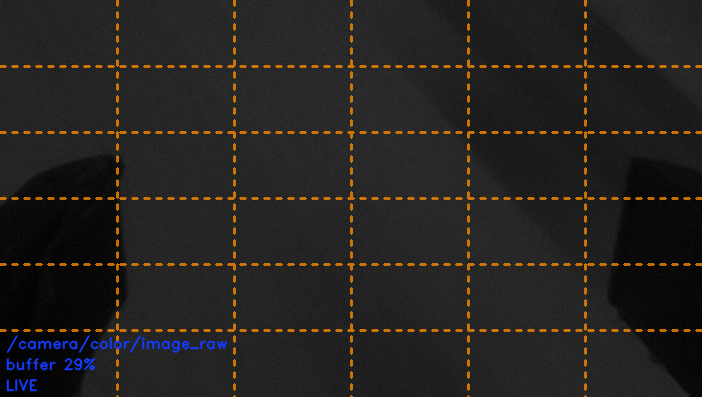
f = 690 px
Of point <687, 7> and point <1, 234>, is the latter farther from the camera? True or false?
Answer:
False
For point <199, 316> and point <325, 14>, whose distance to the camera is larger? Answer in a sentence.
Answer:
Point <325, 14> is the more distant one.
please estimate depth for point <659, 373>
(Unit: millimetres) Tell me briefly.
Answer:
Roughly 162 millimeters.
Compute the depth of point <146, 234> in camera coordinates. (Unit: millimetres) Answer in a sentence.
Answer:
It's 173 millimeters away.
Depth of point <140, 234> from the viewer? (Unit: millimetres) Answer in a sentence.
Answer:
It's roughly 173 millimeters from the lens.
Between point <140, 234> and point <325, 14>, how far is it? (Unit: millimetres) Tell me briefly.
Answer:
Roughly 83 millimeters in a straight line.
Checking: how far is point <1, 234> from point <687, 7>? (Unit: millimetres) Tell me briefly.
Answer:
Around 123 millimeters, point to point.
